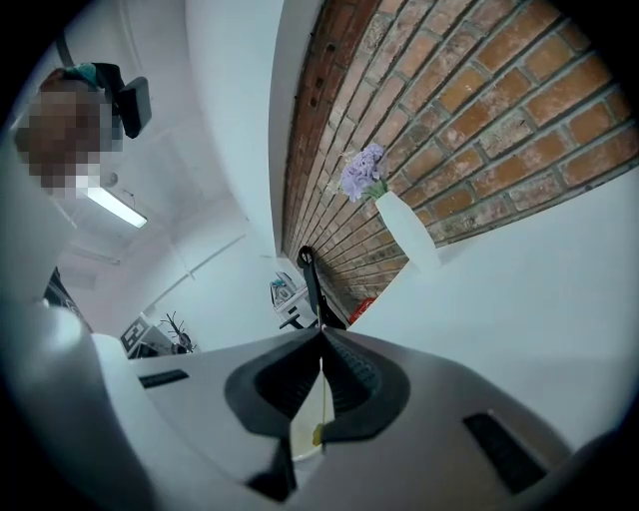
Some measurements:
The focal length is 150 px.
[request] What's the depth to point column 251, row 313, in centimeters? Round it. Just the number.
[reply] 234
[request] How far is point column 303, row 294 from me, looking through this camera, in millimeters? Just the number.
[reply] 1924
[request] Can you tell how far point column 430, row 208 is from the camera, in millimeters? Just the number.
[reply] 352
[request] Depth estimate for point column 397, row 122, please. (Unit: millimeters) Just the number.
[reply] 277
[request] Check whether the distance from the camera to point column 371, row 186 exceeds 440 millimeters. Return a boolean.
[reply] false
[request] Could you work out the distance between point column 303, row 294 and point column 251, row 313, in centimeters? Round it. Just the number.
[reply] 115
